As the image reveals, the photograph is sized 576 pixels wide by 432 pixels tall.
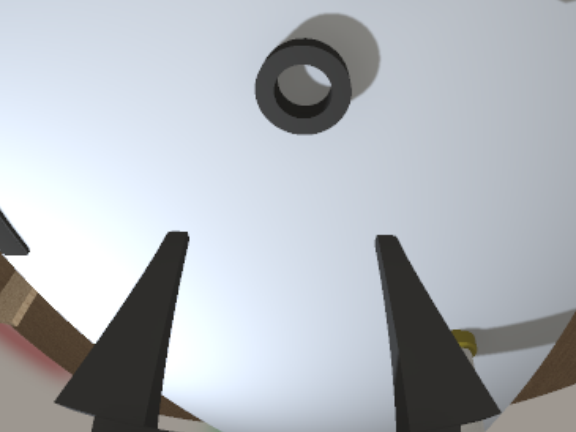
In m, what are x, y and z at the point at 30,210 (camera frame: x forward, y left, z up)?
(0.298, 0.280, 0.001)

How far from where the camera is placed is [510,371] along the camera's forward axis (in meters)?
0.45

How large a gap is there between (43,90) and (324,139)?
218mm

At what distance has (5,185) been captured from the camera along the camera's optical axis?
0.28 meters

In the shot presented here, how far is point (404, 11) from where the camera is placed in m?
0.15

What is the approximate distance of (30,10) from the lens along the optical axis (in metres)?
0.16

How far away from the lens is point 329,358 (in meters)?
0.42

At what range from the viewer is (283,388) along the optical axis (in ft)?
1.70

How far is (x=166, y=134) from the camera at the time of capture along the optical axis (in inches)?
8.78

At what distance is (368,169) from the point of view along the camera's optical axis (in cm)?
22.7

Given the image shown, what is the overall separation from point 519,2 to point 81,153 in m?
0.33

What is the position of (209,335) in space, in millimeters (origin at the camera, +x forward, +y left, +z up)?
(411, 99, -154)

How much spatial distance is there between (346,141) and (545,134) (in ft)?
0.49

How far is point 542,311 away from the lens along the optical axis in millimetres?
330

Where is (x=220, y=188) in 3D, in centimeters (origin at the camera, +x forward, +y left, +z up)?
(25.0, 5.1, 2.0)
